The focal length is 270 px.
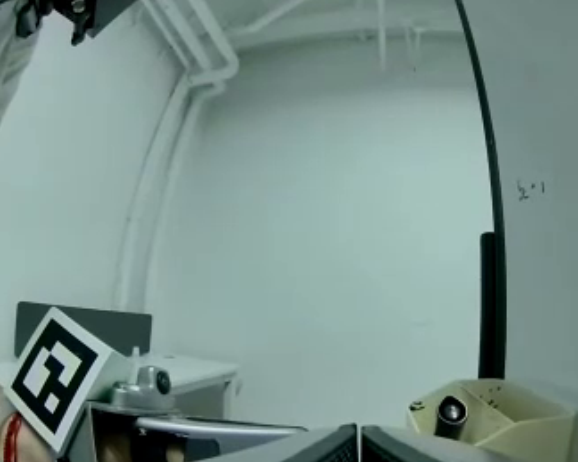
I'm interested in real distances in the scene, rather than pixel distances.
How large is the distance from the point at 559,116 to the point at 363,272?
4.774ft

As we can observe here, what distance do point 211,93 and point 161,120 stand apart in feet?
1.551

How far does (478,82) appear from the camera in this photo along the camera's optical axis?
32.3cm

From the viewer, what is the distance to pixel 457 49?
1.848 m

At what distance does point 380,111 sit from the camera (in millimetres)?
1849

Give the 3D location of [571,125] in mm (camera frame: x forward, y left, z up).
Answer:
(138, -207, 96)

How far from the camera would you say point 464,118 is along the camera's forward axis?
1.634 metres

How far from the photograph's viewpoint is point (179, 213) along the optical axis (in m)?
2.156

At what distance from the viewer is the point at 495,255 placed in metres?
0.245

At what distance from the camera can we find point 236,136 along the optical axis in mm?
2193

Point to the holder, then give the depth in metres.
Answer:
[541, 434], 0.090 metres

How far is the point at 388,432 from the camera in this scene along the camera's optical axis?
0.078m

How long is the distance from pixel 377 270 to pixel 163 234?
5.208ft

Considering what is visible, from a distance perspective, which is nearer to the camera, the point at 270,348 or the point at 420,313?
the point at 420,313

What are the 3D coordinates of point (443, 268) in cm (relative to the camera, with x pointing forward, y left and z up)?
(139.3, -89.2, -19.6)

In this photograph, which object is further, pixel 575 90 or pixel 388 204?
pixel 388 204

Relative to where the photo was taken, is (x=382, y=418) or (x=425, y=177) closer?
(x=382, y=418)

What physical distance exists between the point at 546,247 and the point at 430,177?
1.617 m
